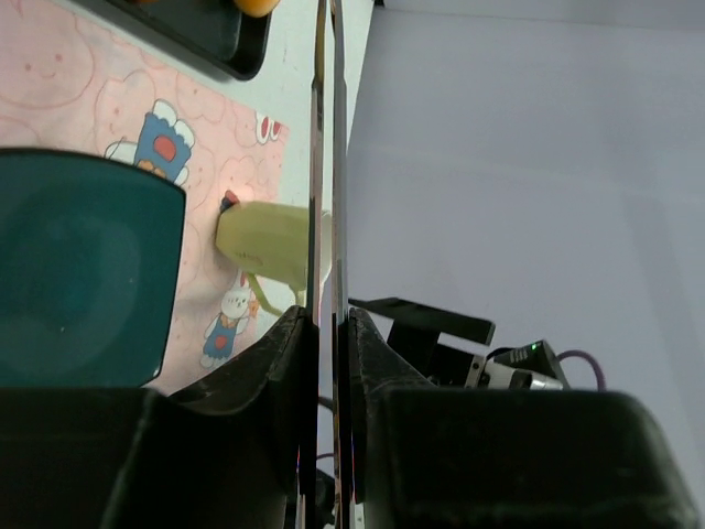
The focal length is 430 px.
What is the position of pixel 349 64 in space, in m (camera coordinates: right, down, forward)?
(0.009, -0.327, 0.690)

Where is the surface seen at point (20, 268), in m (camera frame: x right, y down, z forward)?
(-0.186, 0.000, 0.246)

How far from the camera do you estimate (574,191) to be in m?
0.717

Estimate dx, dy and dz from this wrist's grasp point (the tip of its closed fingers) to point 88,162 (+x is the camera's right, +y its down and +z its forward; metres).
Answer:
(-0.157, -0.084, 0.122)

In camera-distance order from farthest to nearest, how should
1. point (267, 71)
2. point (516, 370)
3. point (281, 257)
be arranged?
point (267, 71) > point (281, 257) > point (516, 370)

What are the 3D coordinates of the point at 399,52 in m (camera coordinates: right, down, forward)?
(0.102, -0.398, 0.791)

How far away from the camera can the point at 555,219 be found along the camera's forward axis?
73.0cm

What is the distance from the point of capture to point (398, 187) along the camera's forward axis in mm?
810

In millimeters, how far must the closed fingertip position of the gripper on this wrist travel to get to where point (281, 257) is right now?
274

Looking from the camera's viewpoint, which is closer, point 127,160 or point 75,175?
point 75,175

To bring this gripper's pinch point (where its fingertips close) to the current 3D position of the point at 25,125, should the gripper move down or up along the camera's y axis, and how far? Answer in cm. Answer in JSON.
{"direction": "up", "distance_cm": 10.0}

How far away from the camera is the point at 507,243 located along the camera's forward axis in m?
0.757

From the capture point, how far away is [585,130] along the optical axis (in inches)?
27.79

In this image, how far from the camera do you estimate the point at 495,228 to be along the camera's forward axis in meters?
0.761

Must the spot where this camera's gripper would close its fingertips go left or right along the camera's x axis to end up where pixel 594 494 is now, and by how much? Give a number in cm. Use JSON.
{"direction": "right", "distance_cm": 2.2}

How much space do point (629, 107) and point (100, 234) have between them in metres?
0.772

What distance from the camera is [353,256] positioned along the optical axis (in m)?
0.847

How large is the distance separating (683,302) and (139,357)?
0.775 meters

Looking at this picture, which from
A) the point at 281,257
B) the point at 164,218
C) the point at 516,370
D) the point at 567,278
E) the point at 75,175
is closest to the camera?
the point at 75,175

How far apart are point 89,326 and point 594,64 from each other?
0.798 meters

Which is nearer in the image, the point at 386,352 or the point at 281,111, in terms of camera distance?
the point at 386,352

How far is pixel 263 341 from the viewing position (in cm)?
10.9

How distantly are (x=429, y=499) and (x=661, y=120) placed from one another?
2.778 ft

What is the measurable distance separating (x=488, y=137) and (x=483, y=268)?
230 millimetres

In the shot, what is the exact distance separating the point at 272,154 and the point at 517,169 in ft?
1.460

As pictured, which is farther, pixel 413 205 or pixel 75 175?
pixel 413 205

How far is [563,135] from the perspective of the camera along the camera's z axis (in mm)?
717
